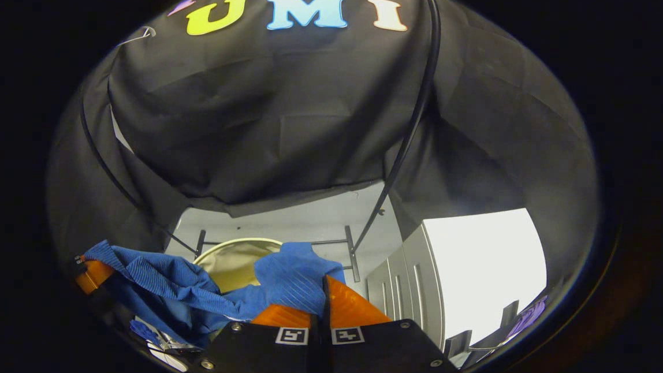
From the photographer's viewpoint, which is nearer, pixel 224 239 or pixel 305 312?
pixel 305 312

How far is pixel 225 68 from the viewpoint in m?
0.543

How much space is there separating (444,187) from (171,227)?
1.687 meters

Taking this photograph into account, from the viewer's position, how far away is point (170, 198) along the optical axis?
82.1cm

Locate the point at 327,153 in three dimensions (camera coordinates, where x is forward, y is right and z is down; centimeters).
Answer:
(102.2, -1.9, -21.1)

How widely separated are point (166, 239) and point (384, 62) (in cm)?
166.9

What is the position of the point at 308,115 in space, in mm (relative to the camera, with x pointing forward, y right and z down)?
(842, -106, -393)

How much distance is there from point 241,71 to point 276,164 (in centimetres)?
58.9

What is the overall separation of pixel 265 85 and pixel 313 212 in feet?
2.725

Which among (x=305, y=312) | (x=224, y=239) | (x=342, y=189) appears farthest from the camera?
(x=342, y=189)

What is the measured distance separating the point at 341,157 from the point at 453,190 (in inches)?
26.62

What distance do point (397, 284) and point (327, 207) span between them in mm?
758

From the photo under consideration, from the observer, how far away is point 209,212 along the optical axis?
1002 millimetres

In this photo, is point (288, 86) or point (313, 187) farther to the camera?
point (313, 187)

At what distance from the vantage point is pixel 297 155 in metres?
0.970

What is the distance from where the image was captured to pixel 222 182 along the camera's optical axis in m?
0.944

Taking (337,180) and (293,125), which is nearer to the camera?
(293,125)

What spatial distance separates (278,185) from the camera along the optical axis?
1.071m

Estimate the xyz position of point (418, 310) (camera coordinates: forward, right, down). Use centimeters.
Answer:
(27.7, 19.5, 29.4)

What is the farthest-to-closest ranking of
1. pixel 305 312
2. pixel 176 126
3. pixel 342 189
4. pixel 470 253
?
pixel 342 189, pixel 176 126, pixel 470 253, pixel 305 312

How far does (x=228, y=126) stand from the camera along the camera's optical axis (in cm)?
74.7

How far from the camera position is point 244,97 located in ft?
2.241

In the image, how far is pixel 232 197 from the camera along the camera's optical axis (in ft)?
3.331
